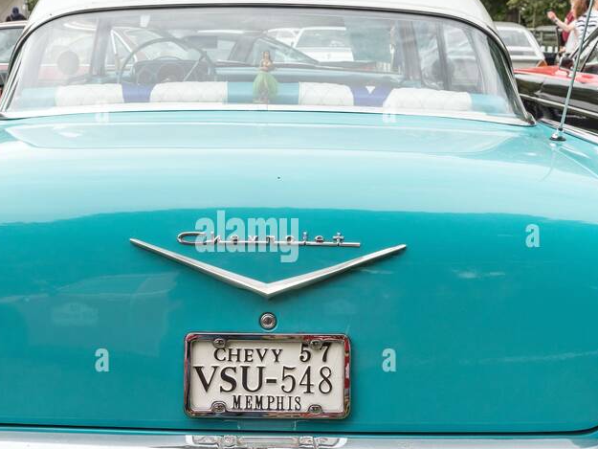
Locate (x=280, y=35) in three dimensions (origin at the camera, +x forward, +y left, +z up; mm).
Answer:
(3434, 60, 605)

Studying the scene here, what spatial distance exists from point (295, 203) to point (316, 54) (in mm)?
1392

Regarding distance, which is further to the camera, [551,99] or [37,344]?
[551,99]

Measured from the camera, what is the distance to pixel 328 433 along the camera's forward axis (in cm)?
226

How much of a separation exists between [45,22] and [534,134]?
1626 millimetres

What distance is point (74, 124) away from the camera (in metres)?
2.93

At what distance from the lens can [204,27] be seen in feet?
11.3

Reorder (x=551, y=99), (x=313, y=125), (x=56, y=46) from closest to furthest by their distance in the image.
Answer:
1. (x=313, y=125)
2. (x=56, y=46)
3. (x=551, y=99)

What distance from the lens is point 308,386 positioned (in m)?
2.25

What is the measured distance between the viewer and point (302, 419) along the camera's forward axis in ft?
7.37

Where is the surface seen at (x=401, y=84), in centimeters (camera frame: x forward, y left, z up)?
(349, -33, 45)

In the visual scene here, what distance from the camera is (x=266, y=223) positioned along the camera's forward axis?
222 centimetres

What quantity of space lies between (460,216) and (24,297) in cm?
95

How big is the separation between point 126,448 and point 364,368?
0.53 m

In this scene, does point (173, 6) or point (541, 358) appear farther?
point (173, 6)

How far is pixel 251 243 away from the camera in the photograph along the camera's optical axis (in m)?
2.21

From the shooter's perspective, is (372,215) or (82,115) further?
(82,115)

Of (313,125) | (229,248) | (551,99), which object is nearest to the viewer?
(229,248)

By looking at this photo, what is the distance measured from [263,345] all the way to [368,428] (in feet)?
0.96

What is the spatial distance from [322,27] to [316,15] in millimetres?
64

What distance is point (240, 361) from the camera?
2242 millimetres

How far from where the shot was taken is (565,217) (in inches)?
90.7

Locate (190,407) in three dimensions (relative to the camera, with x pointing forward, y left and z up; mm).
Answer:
(2243, 233, -393)
